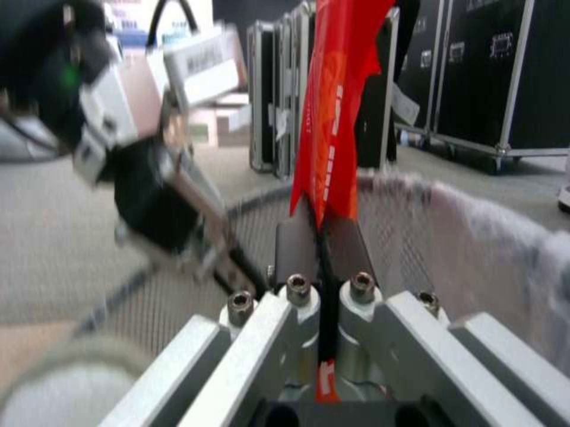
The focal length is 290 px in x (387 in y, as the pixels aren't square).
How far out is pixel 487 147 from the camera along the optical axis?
79.97 inches

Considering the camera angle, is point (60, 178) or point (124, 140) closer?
point (124, 140)

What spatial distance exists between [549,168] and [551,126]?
0.951 ft

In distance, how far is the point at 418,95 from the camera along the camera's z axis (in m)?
2.614

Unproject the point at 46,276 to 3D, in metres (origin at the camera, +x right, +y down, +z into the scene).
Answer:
(-0.797, 0.155, 0.957)

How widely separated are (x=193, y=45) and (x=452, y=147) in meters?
2.742

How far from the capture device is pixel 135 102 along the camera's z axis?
0.478 ft

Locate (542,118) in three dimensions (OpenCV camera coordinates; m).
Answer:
(1.837, -0.513, 2.018)

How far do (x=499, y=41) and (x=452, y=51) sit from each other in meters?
0.376

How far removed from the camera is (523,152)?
6.769 ft

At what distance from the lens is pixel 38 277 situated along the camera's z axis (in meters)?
0.950

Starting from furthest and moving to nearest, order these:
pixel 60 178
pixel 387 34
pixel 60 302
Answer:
pixel 60 178 → pixel 387 34 → pixel 60 302

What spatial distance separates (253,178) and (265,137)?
222 mm

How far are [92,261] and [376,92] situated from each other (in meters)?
1.338

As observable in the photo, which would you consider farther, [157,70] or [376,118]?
[376,118]

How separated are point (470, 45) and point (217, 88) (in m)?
2.526

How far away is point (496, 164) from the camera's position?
6.875ft

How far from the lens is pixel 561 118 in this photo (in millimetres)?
2056

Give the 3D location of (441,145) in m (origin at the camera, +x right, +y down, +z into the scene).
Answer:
(1.364, -0.449, 2.484)

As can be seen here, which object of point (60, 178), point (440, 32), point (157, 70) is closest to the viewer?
point (157, 70)

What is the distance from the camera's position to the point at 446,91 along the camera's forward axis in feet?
7.606

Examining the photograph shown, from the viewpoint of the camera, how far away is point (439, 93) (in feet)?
7.811

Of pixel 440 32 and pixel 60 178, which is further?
pixel 440 32
